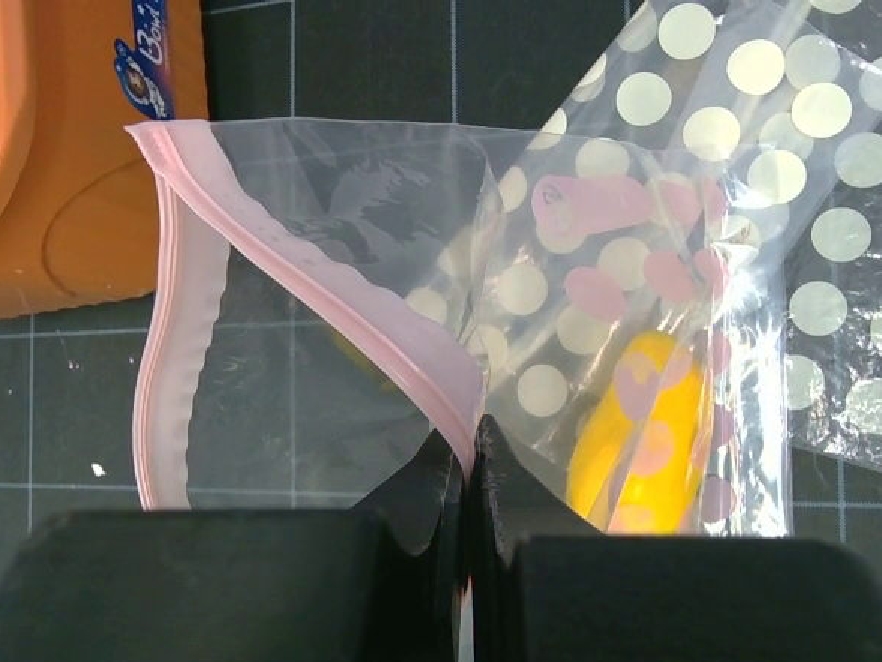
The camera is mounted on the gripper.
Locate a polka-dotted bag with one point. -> (x=881, y=344)
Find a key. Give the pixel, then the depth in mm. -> no key in view
